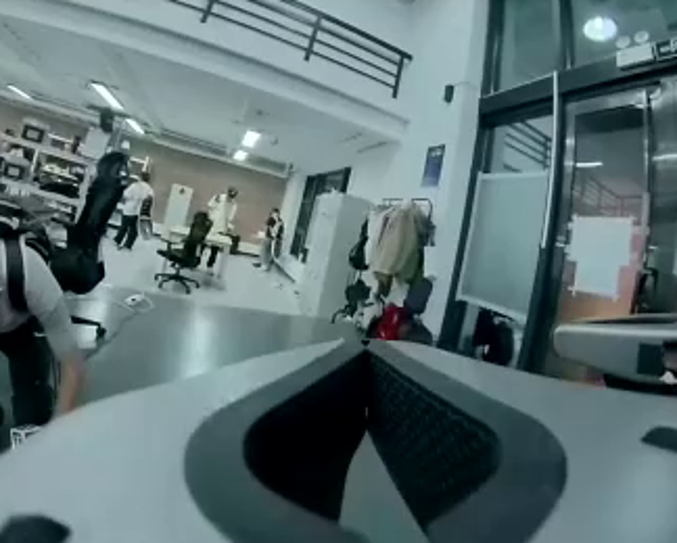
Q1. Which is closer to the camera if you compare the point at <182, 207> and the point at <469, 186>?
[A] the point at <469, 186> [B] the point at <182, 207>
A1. A

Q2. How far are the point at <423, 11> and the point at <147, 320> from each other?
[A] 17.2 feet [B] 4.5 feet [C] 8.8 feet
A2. A

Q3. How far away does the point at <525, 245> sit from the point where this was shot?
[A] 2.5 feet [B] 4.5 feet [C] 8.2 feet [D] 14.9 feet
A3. C

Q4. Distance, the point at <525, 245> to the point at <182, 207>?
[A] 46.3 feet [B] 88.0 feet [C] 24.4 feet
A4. C

